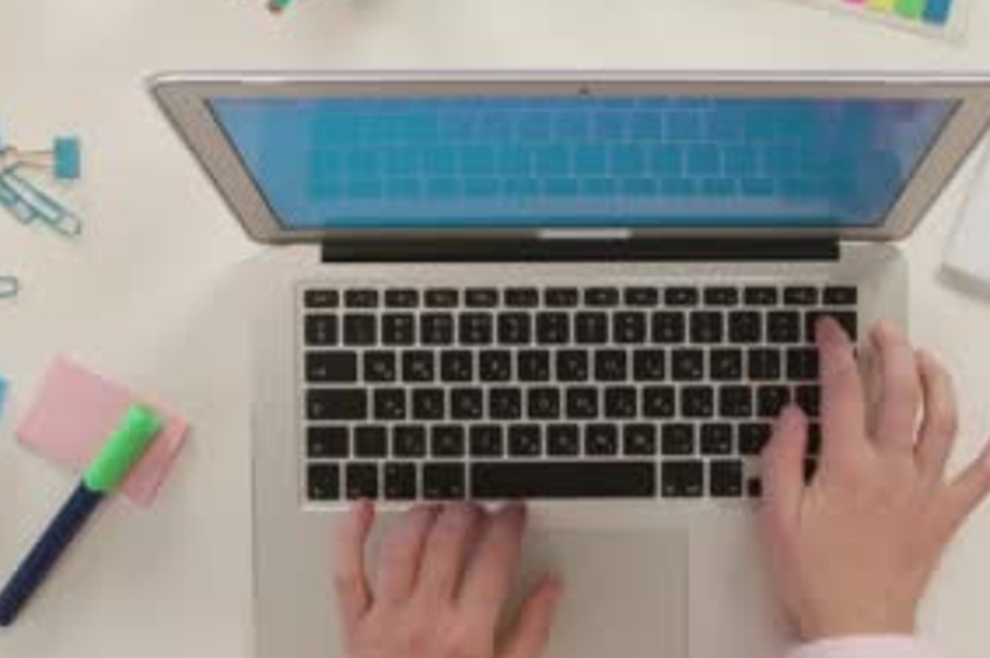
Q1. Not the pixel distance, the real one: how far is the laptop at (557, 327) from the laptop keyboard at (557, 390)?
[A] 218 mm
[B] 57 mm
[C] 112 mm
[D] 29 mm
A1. D

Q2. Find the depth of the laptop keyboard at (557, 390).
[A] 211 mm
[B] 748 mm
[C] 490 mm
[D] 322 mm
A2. B

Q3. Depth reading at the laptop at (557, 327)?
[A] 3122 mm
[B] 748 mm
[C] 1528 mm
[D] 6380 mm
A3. B

